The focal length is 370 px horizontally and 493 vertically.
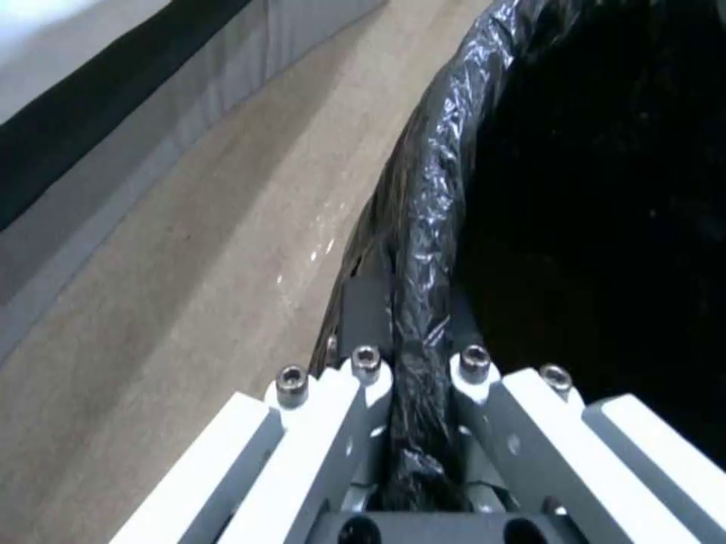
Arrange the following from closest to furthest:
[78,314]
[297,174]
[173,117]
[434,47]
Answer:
[78,314]
[173,117]
[297,174]
[434,47]

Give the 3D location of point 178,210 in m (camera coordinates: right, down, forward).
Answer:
(-0.280, -0.068, 0.556)

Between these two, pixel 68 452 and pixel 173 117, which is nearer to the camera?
pixel 68 452

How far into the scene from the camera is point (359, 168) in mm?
659

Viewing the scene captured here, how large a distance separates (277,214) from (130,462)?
31.4cm

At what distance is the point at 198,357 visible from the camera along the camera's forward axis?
0.468m

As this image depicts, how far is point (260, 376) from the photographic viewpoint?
472 millimetres

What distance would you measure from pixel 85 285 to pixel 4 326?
3.36 inches

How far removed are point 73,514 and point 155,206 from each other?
31.3 centimetres

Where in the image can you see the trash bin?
(431, 190)

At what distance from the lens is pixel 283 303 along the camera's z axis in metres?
0.523

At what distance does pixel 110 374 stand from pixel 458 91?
484mm

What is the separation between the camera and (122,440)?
41.1 centimetres

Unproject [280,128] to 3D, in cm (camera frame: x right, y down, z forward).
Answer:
(-14.8, -19.4, 66.7)

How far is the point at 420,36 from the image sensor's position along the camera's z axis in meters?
0.877

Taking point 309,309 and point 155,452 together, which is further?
point 309,309

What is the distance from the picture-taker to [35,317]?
0.443 meters

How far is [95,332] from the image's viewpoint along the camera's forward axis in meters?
0.458
